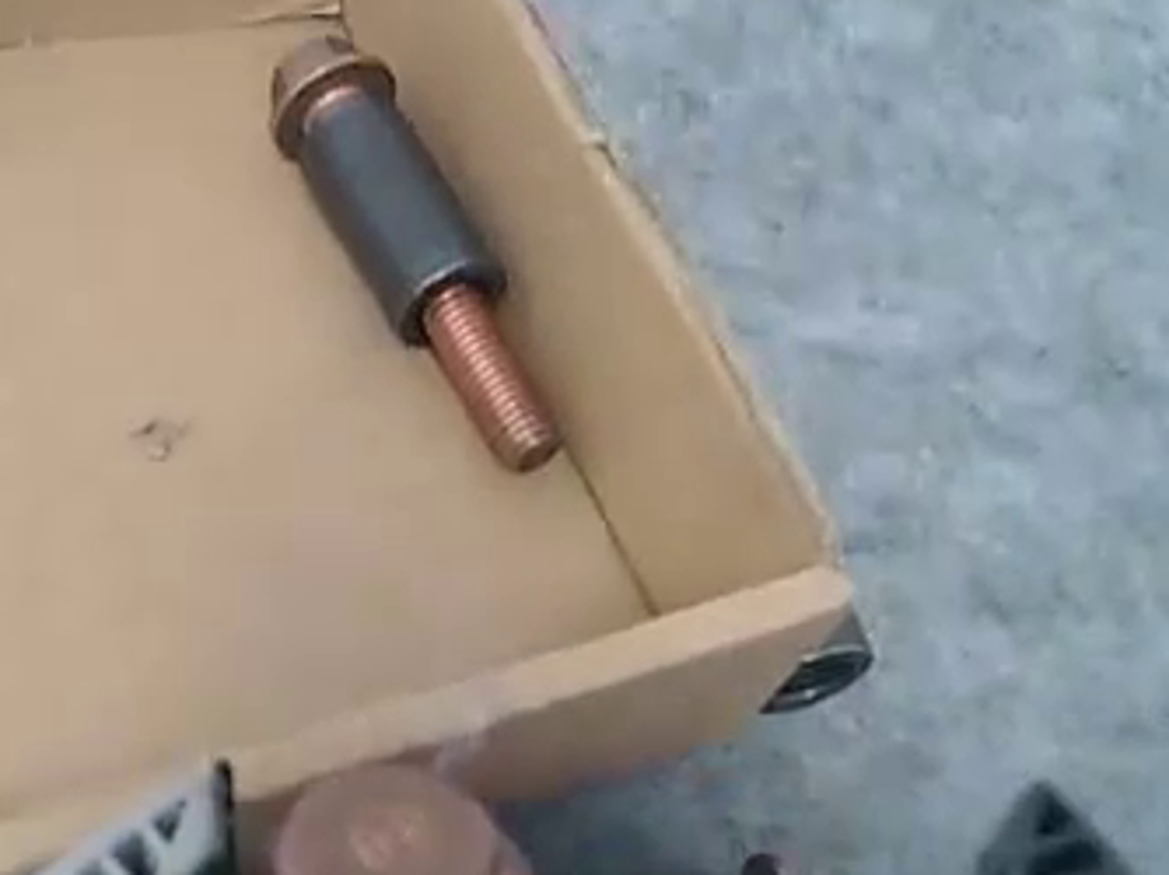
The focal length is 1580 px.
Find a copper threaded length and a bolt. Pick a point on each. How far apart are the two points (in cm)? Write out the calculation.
Copper threaded length: at (467, 344), depth ≈ 22.3 cm
Bolt: at (390, 204), depth ≈ 22.7 cm
Difference across the image ≈ 2.3 cm
Depth difference = 22.7 − 22.3 = 0.4 cm
Distance = √(difference across the image² + depth difference²) = √(2.3² + 0.4²) = 2.3 cm
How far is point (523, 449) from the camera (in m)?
0.222
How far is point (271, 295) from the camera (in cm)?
23.7
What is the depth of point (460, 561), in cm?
22.4
